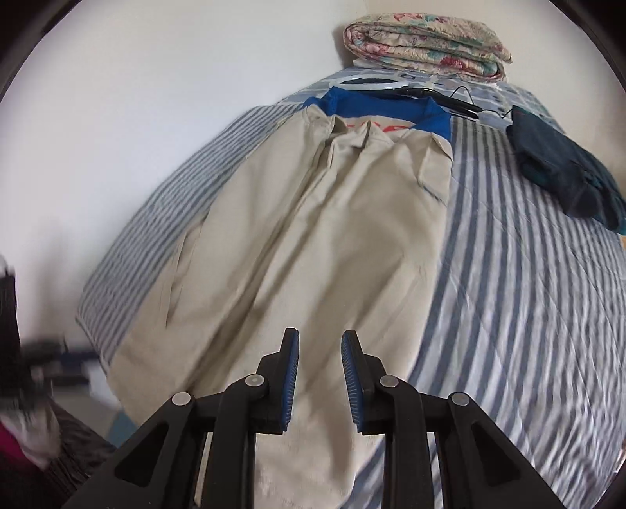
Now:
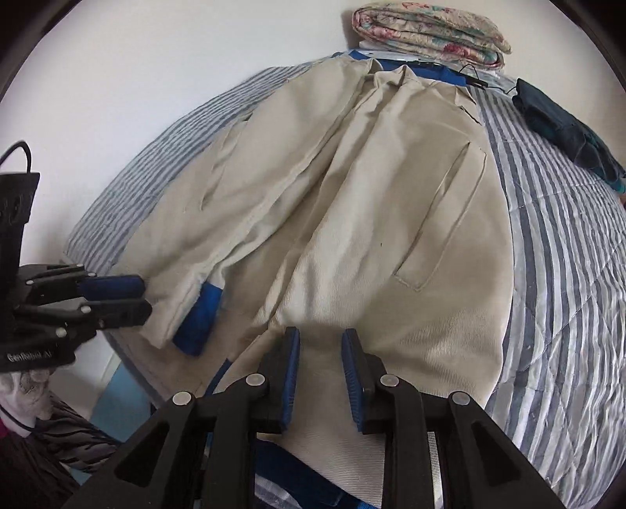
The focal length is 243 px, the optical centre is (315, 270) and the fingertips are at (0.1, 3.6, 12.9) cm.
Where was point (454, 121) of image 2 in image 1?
[406, 212]
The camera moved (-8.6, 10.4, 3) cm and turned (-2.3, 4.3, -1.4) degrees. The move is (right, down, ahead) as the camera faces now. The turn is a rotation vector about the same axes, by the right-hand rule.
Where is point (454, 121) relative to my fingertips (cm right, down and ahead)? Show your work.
Match in image 1: (406, 212)
Lens distortion: too large to triangulate
Depth by eye ≈ 19.9 cm
Right of the camera ≈ 15.6 cm
Down from the camera ≈ -16.7 cm
Offset = (right, down, depth) - fingertips = (15.6, -16.7, 19.9) - (0.1, 3.6, 12.9) = (15.5, -20.3, 7.0) cm
Between the fingers? no
